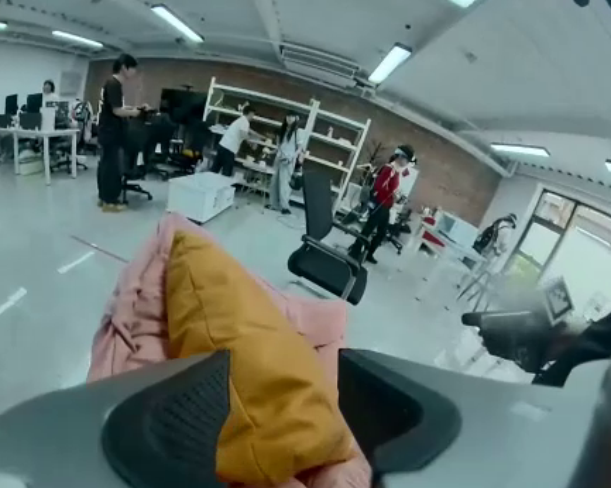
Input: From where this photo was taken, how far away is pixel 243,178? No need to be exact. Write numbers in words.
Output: Three hundred ninety-seven centimetres.
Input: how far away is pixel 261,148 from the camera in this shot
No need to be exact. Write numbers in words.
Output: Three hundred ninety-five centimetres.
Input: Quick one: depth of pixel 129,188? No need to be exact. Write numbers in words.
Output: Two hundred sixteen centimetres.
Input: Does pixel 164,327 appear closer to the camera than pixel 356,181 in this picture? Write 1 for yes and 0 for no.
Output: 1
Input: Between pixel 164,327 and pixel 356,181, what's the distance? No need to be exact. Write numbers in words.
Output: Four hundred fifty-seven centimetres.
